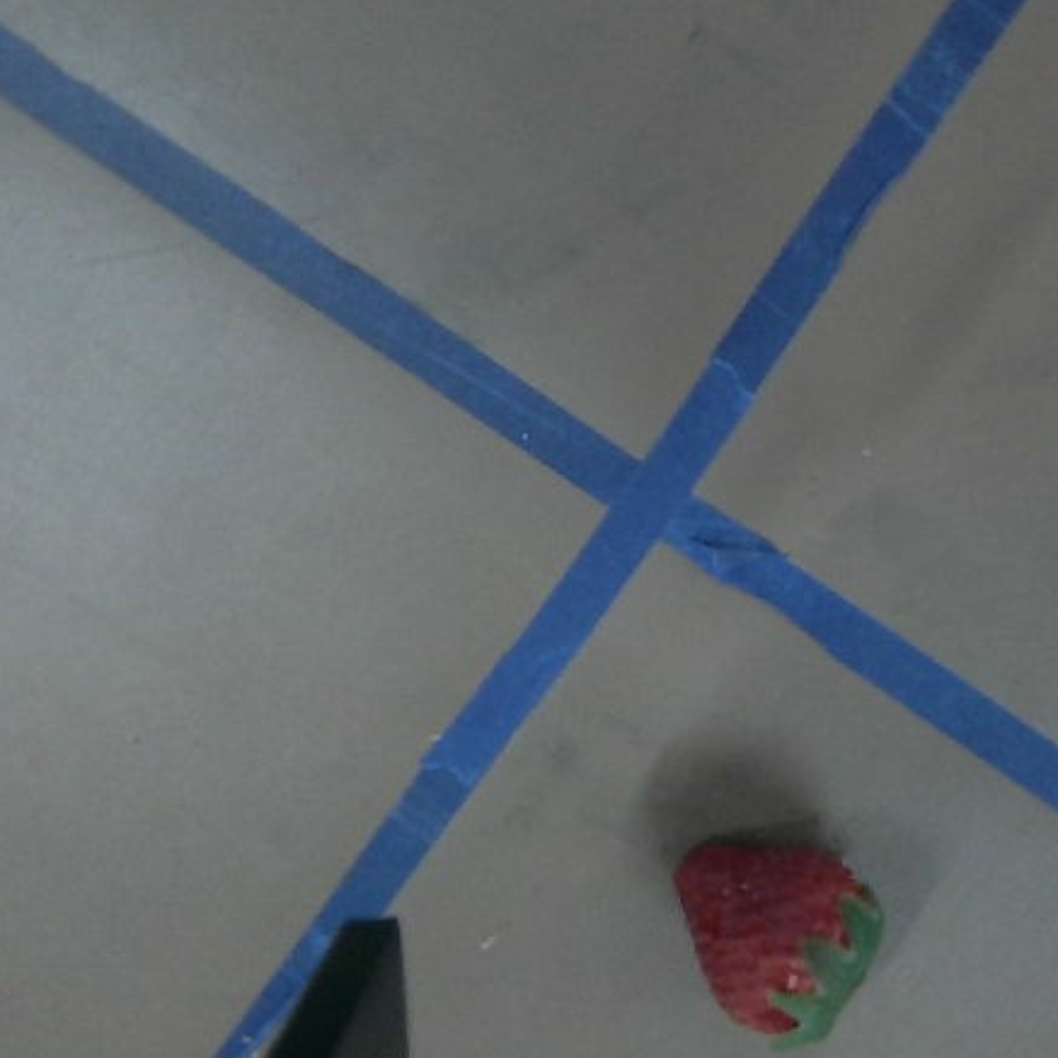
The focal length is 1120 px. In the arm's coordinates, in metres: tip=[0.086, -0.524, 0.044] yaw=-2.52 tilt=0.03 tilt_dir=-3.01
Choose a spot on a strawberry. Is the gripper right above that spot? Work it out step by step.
Strawberry: pixel (780, 918)
Going straight down, the gripper lands at: (713, 816)
Gap right in the picture ≈ 0.009 m
Gap up in the picture ≈ -0.009 m
Picture right, in the arm's axes = (cos(yaw), sin(yaw)) = (cos(-2.52), sin(-2.52)) = (-0.813, -0.582)
Picture up, in the arm's axes = (-sin(yaw), cos(yaw)) = (0.582, -0.813)
Move = gap right × picture right + gap up × picture up = 0.009 × (-0.813, -0.582) + (-0.009) × (0.582, -0.813) = (-0.013, 0.002) m
Target = tip + move = (0.086, -0.524) + (-0.013, 0.002) = (0.073, -0.522) m
Length of the move = √((-0.013)² + 0.002²) = 0.013 m
Lined up (within 0.02 m)? 0.013 < 0.02, so yes
